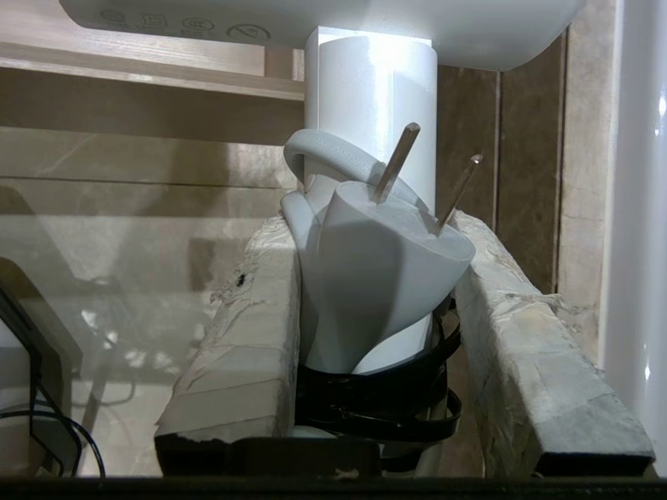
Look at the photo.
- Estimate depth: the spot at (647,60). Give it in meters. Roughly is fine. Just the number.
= 0.36
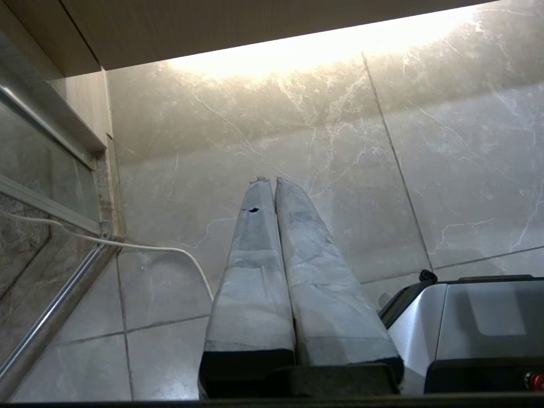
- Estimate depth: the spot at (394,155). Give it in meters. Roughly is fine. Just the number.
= 0.73
